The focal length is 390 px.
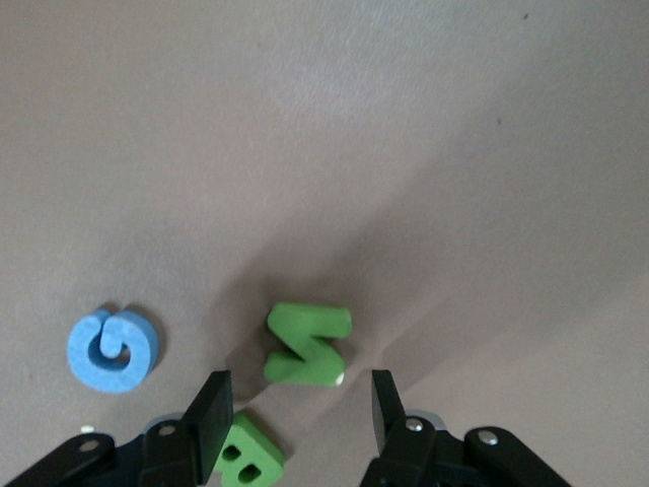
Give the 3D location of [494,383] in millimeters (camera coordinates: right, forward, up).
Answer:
(70, 163, -58)

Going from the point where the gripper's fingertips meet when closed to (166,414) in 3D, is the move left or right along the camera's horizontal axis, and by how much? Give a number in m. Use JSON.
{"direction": "left", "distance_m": 0.055}

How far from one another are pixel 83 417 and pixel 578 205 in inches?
8.45

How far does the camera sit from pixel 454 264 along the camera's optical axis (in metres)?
0.15

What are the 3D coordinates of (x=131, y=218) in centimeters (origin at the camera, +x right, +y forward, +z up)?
(-7.2, 14.4, 1.0)

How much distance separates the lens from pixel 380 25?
5.32 inches

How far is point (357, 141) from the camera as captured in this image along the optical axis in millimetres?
142

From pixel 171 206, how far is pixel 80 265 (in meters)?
0.04

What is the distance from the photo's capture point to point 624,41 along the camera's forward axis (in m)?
0.14

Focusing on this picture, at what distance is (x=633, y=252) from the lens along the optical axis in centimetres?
15.5

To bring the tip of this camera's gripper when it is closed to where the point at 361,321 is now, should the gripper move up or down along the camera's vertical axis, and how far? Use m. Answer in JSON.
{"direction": "up", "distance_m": 0.030}

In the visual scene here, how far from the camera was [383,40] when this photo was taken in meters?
0.14

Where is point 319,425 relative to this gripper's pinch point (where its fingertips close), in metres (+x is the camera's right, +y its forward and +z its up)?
(0.008, 0.000, -0.016)

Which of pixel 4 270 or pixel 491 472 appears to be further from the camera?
pixel 4 270

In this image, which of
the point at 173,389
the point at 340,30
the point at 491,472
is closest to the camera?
the point at 491,472

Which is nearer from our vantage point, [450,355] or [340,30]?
[340,30]

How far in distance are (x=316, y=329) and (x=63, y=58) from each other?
0.13 m

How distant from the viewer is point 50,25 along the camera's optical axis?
5.17 inches

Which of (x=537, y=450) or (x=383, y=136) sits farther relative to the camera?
(x=537, y=450)

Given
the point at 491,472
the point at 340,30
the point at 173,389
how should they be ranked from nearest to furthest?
the point at 491,472, the point at 340,30, the point at 173,389

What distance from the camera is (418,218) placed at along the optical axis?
14.8cm

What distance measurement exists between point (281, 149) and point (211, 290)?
6.0 centimetres

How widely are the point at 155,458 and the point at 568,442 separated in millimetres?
169

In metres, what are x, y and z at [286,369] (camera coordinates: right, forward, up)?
(-0.015, 0.150, -0.048)

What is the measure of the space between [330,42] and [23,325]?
15.7cm

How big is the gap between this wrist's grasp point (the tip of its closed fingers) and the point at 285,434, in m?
0.02

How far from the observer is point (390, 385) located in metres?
0.14
